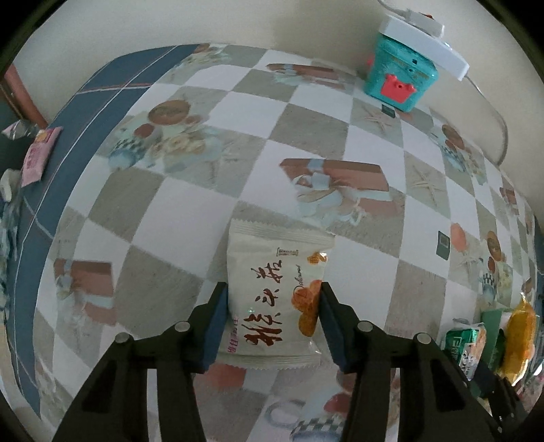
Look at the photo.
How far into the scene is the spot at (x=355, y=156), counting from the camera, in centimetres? 16.5 cm.
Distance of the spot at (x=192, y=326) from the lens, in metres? 0.074 m.
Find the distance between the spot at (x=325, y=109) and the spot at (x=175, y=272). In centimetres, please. 20.2 cm.
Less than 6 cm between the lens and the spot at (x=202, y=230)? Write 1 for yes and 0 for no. 0
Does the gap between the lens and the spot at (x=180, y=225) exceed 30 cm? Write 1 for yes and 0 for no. 0
